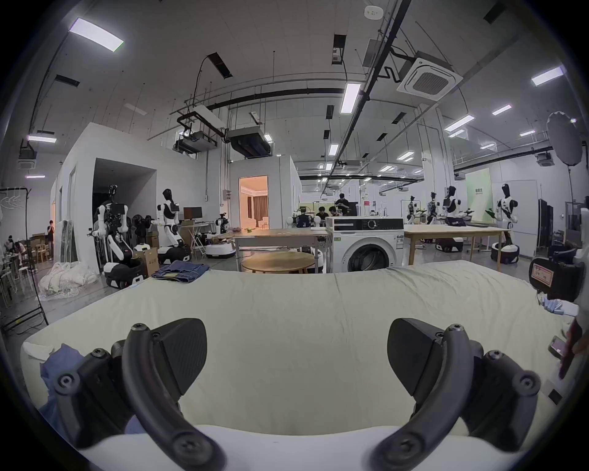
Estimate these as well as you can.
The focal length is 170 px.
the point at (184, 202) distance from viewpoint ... 4.8 m.
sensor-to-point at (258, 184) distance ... 6.8 m.
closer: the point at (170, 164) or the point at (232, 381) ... The point at (232, 381).
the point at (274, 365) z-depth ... 0.3 m.
